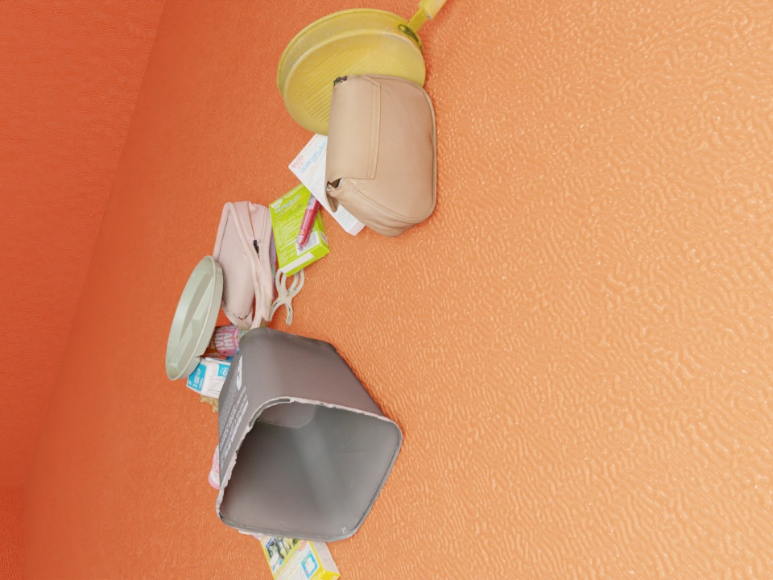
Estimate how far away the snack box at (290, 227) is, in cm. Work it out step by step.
Opposite edges: (286, 193), (306, 267)
Physical size ≈ 12.6 cm
Size in pixels = √((306 - 286)² + (267 - 193)²) = 77 px
Focal length ≈ 740 px
Distance = focal length × physical size / size in pixels = 740 × 12.6 / 77 = 121.1 cm
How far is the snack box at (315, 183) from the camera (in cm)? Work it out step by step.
Opposite edges: (299, 152), (364, 225)
Physical size ≈ 14.0 cm
Size in pixels = √((364 - 299)² + (225 - 152)²) = 98 px
Distance = focal length × physical size / size in pixels = 740 × 14.0 / 98 = 105.7 cm
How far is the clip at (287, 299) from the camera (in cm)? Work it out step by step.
Opposite edges: (298, 271), (291, 325)
Physical size ≈ 9.1 cm
Size in pixels = √((298 - 291)² + (325 - 271)²) = 54 px
Distance = focal length × physical size / size in pixels = 740 × 9.1 / 54 = 124.7 cm
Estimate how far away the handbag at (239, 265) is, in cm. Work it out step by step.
Opposite edges: (240, 202), (246, 330)
Physical size ≈ 22.1 cm
Size in pixels = √((246 - 240)² + (330 - 202)²) = 128 px
Distance = focal length × physical size / size in pixels = 740 × 22.1 / 128 = 127.8 cm
